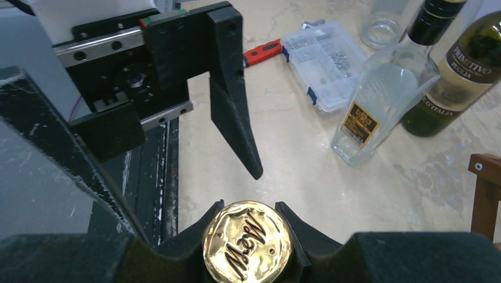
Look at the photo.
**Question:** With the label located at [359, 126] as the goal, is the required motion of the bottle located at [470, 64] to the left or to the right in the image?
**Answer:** Left.

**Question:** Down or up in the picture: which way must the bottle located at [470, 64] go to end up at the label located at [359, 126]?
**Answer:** Down.

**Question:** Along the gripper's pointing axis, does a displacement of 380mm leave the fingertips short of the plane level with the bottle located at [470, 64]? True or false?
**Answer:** False.

